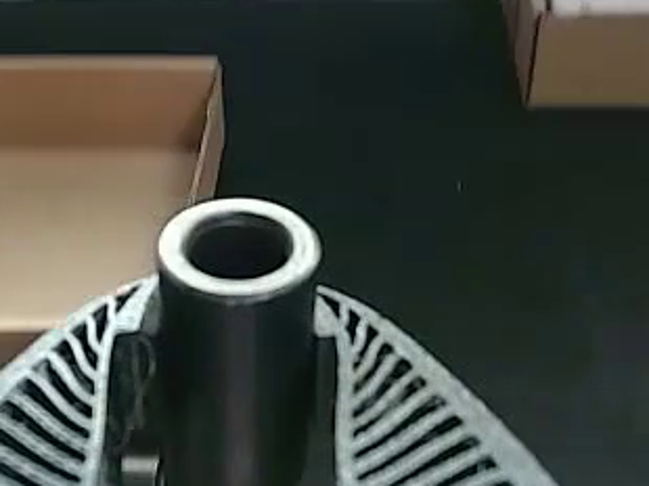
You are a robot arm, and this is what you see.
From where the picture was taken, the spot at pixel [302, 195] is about 16.5 inches away.
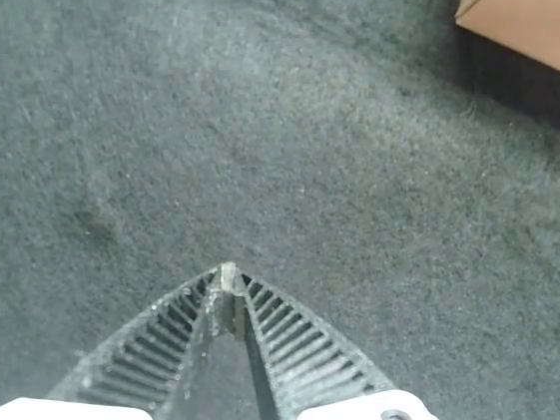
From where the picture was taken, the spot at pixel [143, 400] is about 3.1 inches away.
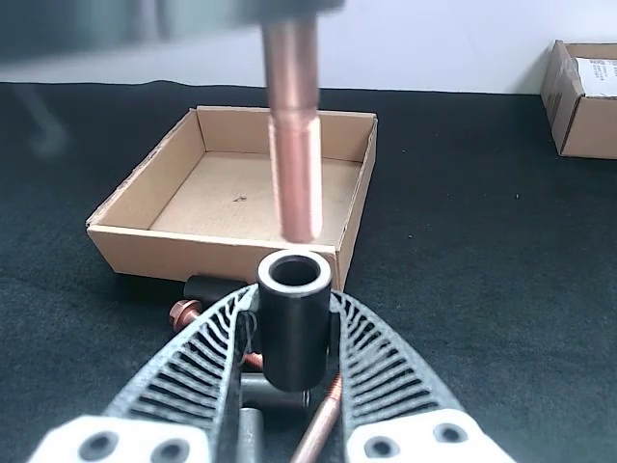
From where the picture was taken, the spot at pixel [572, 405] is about 8.1 inches away.
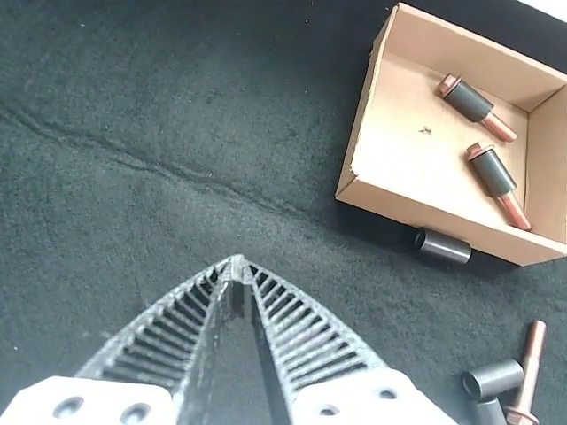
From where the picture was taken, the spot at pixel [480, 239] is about 10.0 inches away.
